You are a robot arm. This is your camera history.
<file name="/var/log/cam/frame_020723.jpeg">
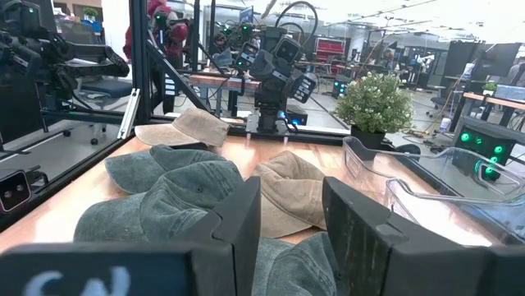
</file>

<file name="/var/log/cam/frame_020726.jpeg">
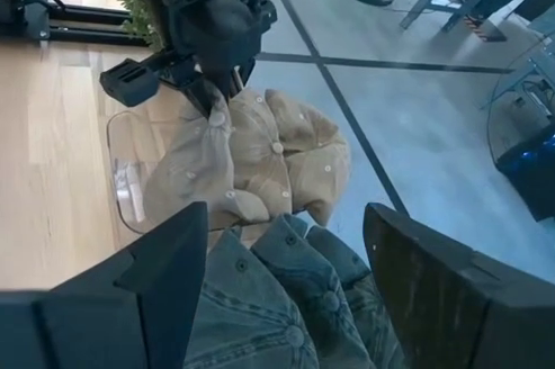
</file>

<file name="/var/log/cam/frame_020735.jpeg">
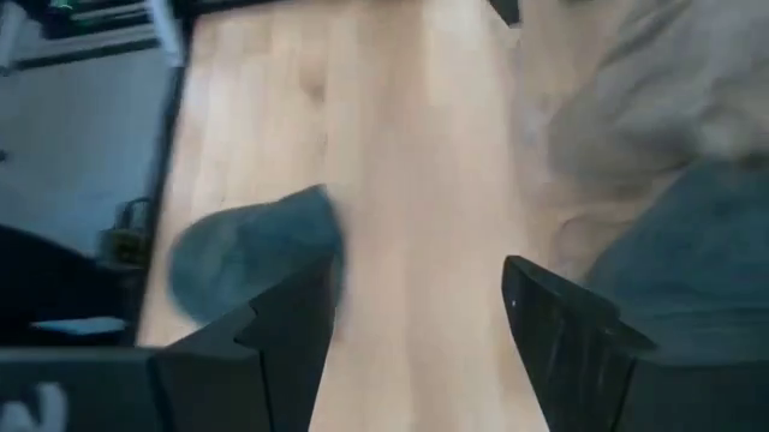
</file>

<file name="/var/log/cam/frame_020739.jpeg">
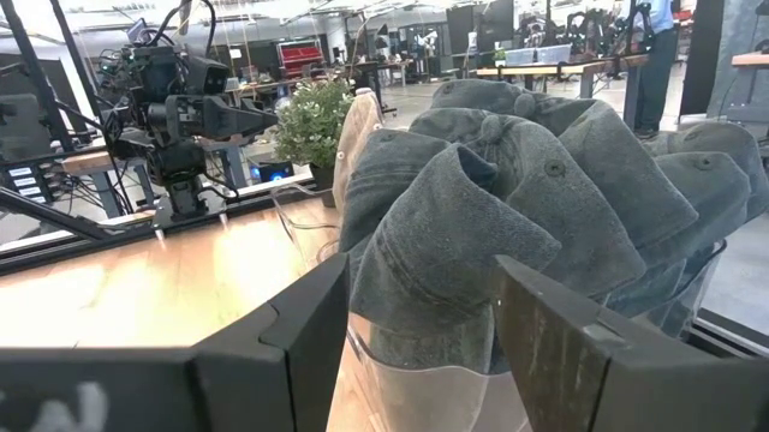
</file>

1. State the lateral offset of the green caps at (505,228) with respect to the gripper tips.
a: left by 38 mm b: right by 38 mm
b
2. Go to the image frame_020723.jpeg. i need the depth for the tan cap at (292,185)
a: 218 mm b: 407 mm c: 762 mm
b
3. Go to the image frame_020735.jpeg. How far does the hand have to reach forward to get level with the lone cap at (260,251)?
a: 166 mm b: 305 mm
b
